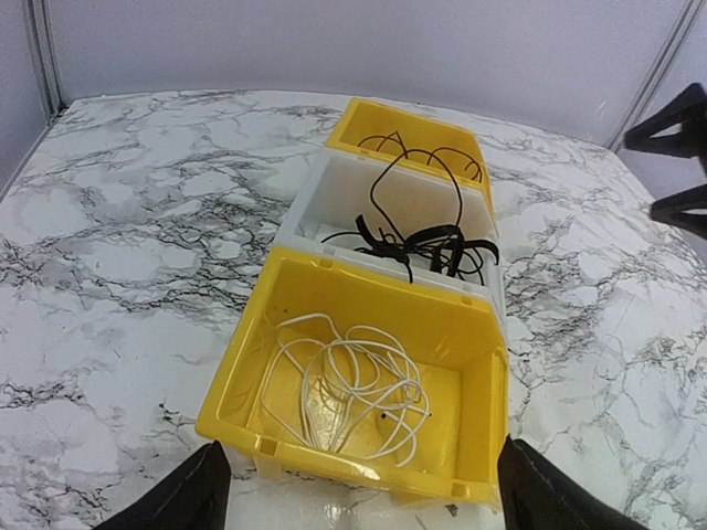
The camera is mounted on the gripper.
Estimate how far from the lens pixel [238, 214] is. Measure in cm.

34.0 centimeters.

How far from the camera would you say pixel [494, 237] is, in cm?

32.2 centimeters.

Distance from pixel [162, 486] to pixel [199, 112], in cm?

50.2 centimeters.

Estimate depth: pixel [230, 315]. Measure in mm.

272 millimeters.

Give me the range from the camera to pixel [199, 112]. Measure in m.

0.451 meters.

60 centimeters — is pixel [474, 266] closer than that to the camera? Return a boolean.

True

